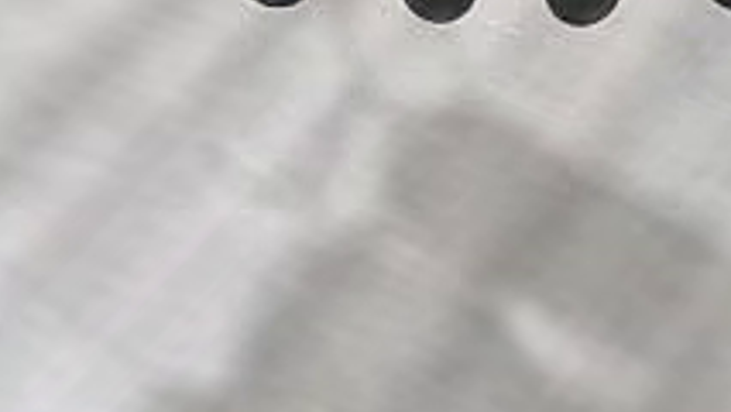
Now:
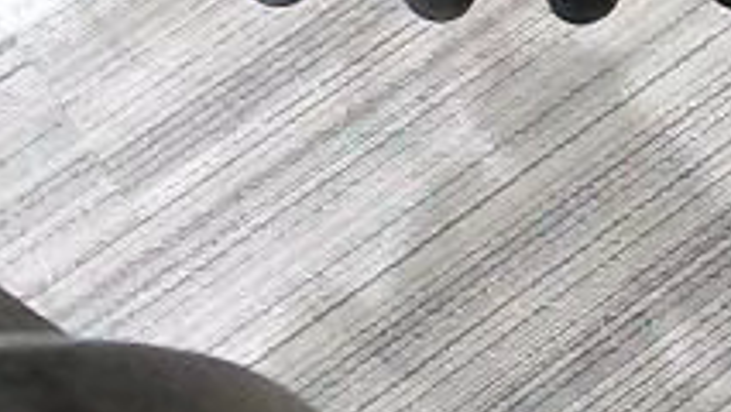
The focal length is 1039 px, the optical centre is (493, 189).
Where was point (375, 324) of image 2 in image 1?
[206, 401]
